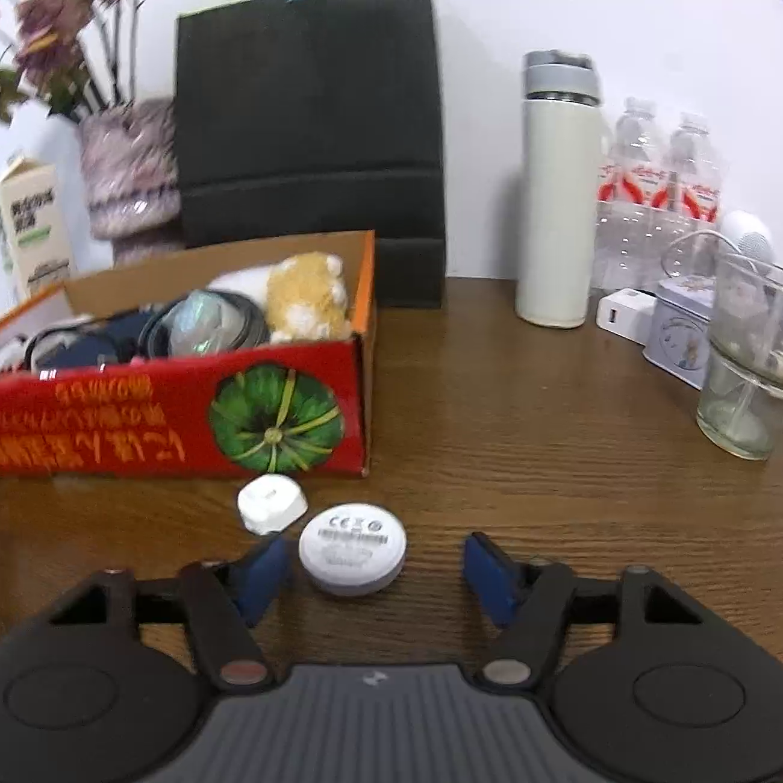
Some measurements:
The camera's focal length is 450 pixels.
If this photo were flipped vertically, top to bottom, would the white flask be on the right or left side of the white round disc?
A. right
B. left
A. right
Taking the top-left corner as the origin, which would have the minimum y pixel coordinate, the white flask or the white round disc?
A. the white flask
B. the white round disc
A. the white flask
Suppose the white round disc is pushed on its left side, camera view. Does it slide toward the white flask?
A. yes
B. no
A. yes
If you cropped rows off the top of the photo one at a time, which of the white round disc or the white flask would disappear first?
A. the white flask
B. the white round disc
A. the white flask
